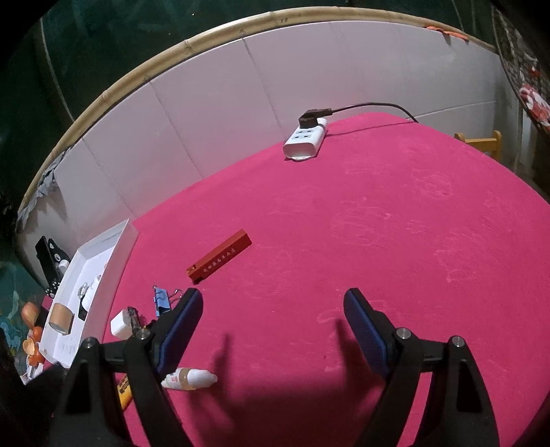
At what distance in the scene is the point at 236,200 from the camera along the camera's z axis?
0.32 meters

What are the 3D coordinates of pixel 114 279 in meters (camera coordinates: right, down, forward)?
(-0.265, 0.078, 0.275)

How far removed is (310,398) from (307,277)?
4.09 inches

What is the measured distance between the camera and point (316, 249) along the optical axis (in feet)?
0.66

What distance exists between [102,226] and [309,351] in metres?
0.56

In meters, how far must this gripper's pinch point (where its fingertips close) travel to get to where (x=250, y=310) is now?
0.06

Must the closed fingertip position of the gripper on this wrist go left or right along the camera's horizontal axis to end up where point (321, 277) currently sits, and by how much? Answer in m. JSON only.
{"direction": "right", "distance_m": 0.042}

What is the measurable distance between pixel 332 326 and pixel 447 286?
0.10 metres

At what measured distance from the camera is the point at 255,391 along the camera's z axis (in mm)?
126

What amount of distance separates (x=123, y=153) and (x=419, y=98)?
0.79m

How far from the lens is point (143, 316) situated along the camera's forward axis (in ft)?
0.71

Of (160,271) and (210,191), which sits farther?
(210,191)

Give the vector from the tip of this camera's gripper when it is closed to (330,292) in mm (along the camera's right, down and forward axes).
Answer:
(47, 13, 36)

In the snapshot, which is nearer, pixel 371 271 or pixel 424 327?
pixel 424 327

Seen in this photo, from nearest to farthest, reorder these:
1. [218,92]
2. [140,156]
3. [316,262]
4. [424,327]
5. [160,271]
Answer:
[424,327]
[316,262]
[160,271]
[218,92]
[140,156]

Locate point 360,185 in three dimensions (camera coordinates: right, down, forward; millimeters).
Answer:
(108, -58, 242)

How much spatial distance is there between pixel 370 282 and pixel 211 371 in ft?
0.50

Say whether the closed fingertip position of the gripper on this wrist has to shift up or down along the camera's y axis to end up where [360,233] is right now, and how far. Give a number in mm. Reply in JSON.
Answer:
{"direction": "up", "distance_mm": 36}

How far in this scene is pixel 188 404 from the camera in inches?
4.95

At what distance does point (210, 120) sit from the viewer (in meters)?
0.37

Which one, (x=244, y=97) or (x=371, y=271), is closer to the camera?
(x=371, y=271)

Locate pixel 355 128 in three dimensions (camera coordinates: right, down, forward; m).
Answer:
(0.164, -0.205, 0.360)

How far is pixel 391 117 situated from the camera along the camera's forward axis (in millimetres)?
354

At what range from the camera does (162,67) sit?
0.29m

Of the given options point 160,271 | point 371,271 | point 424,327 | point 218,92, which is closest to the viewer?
point 424,327

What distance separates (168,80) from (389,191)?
0.42 metres

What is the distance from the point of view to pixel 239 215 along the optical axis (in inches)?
11.31
